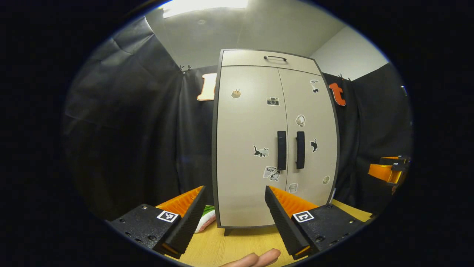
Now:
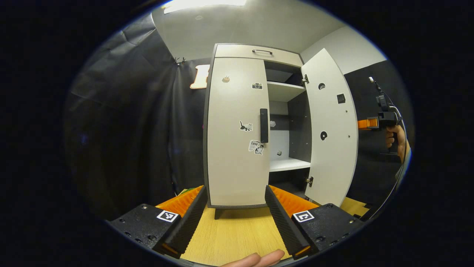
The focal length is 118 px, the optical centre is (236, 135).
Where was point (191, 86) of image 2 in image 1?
[198, 97]
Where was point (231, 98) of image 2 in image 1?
[243, 117]
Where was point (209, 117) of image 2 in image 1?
[218, 141]
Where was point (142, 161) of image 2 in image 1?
[148, 179]
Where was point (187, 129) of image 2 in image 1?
[196, 144]
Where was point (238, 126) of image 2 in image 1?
[252, 151]
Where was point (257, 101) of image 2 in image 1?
[273, 119]
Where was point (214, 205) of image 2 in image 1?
[224, 226]
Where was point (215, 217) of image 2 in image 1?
[225, 234]
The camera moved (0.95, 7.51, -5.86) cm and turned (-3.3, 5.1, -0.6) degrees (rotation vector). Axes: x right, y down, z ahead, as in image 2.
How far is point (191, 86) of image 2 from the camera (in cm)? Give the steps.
Same point in image 1: (198, 97)
Lens distortion: too large to triangulate
Depth ≈ 85.8 cm
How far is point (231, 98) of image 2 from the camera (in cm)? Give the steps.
Same point in image 1: (243, 117)
Lens distortion: too large to triangulate
Depth ≈ 45.4 cm
